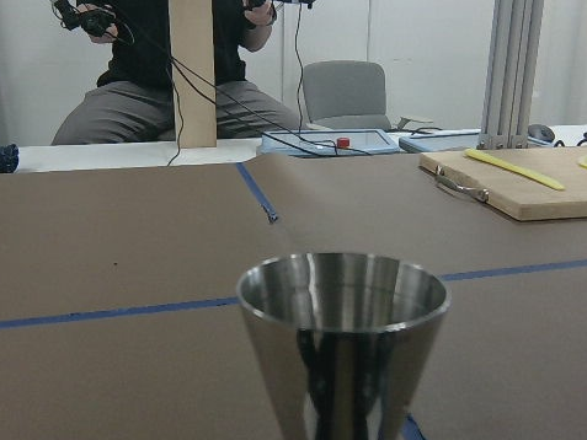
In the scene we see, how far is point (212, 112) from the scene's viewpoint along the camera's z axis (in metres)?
1.34

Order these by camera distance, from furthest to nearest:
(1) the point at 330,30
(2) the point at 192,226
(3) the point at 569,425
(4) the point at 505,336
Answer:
(1) the point at 330,30, (2) the point at 192,226, (4) the point at 505,336, (3) the point at 569,425

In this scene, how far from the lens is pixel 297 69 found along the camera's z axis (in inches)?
104.67

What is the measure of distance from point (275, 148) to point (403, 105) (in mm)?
1799

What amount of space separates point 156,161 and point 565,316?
0.99 metres

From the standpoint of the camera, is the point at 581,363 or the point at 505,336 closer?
the point at 581,363

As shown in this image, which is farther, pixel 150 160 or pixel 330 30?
pixel 330 30

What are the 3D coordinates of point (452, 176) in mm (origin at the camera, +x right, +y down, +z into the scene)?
(188, -52, 675)

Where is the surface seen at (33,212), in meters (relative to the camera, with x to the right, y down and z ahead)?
(-0.261, -0.008, 0.577)

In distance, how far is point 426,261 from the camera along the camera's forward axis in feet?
1.52

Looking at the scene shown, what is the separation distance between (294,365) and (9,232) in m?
0.44

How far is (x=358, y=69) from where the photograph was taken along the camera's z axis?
2.56 meters

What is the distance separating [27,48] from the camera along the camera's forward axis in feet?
7.59

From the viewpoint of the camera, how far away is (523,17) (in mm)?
773

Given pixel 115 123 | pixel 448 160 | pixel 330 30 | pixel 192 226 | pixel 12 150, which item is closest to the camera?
pixel 192 226

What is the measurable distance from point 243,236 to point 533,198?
0.956 feet

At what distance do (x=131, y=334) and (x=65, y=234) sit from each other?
0.20 metres

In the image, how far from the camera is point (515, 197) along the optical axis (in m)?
0.57

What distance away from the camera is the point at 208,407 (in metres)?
0.29

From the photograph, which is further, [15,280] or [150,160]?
[150,160]

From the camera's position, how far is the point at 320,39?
2654 millimetres

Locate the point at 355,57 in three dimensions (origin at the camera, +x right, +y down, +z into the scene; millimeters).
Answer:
(296, -784, 2721)

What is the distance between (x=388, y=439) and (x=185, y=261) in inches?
12.14
